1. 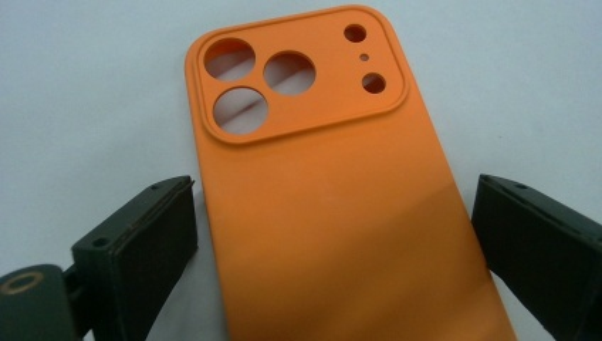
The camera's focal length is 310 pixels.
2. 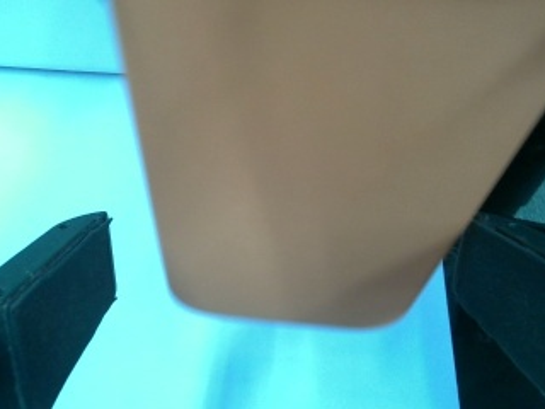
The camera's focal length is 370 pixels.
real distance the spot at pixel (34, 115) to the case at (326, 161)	25 centimeters
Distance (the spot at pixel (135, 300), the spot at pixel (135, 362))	3 centimeters
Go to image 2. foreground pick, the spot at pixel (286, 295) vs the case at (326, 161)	the case at (326, 161)
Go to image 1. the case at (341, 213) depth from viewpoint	9 centimeters
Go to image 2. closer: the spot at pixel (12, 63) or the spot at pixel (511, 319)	the spot at pixel (511, 319)
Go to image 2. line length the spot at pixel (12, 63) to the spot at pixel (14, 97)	3 centimeters
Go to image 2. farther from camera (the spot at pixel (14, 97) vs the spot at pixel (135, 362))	the spot at pixel (14, 97)
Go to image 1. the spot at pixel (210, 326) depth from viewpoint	9 centimeters
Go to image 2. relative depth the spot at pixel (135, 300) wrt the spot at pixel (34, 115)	-6 centimeters
